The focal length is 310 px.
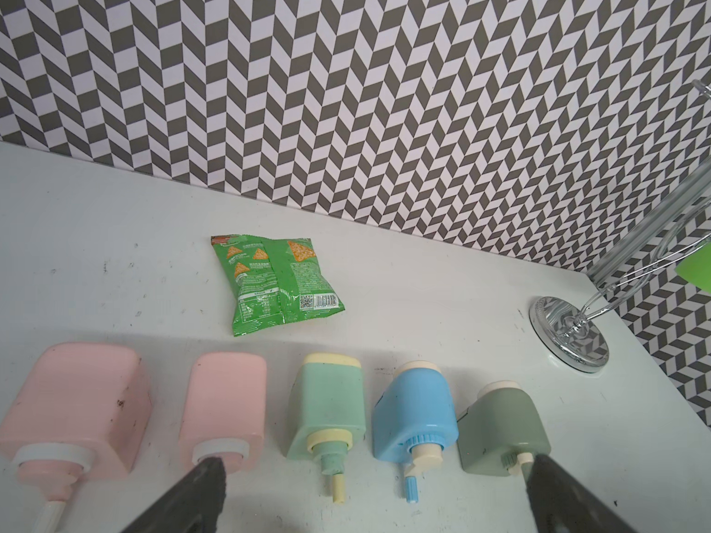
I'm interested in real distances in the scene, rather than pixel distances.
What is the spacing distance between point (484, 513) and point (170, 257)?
1.453 ft

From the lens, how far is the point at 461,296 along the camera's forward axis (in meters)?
0.54

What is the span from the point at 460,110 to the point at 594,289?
1.863ft

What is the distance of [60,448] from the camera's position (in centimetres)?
17.4

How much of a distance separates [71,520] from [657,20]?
2.689ft

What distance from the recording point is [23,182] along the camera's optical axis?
0.40m

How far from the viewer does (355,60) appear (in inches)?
16.99

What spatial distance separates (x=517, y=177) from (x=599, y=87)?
0.522ft

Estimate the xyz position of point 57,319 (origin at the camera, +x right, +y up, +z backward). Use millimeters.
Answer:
(-283, -48, -294)

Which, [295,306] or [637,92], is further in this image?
[637,92]

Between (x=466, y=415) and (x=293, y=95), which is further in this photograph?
(x=293, y=95)

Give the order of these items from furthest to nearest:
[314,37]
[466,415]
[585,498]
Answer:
[314,37] → [466,415] → [585,498]

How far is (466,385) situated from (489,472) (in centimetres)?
11.1

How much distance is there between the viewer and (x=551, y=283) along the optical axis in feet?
2.29

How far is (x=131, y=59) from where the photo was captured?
401 mm

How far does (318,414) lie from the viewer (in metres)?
0.23

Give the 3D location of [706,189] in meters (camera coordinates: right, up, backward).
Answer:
(0.688, 0.143, -0.607)

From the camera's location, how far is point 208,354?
0.23m

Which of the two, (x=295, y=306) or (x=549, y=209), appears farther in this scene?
(x=549, y=209)

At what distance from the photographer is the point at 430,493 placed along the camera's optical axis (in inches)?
11.50

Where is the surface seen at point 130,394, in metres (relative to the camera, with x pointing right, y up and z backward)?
(-0.152, -0.082, -0.206)

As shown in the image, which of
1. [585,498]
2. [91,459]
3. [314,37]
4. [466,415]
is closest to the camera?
[585,498]

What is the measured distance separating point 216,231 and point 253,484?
0.32 meters
